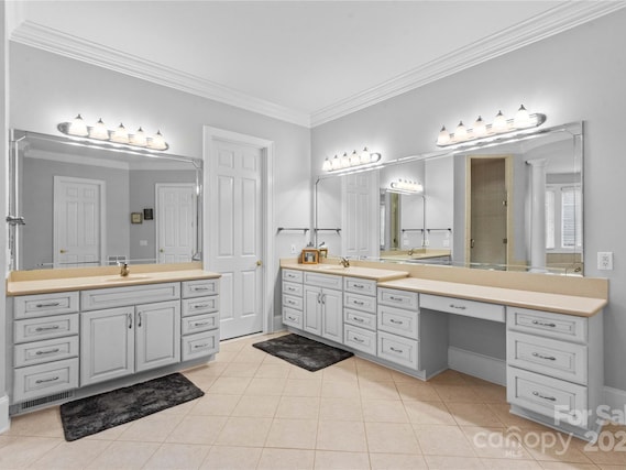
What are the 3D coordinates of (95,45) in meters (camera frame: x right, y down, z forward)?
(-1.82, -1.59, 2.86)

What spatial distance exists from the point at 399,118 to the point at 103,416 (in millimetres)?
3543

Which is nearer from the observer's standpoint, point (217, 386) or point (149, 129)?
point (217, 386)

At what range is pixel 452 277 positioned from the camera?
9.97 ft

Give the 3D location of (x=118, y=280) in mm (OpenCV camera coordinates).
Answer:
(-1605, 371, 2814)

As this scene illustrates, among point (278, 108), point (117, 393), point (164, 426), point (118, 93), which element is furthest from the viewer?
point (278, 108)

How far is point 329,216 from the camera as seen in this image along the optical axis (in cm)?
434

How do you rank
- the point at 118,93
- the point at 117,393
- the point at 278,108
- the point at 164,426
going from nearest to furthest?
1. the point at 164,426
2. the point at 117,393
3. the point at 118,93
4. the point at 278,108

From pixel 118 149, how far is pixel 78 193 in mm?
522

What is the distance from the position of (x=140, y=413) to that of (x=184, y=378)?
575 millimetres

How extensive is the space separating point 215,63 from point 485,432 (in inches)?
141

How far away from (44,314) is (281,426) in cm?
177

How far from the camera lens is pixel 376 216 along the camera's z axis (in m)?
3.76

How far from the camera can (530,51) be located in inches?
101

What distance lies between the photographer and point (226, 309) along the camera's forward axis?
3856 mm

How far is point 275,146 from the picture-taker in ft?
13.9

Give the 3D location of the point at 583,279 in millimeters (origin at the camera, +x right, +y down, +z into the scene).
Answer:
(1856, 301, 2313)

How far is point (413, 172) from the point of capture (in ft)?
11.1

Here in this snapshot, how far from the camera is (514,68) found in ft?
8.71

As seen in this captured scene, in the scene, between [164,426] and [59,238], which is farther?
[59,238]

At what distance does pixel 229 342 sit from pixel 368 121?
2.93m

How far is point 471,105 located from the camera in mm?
2922

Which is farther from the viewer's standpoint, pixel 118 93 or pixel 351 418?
pixel 118 93
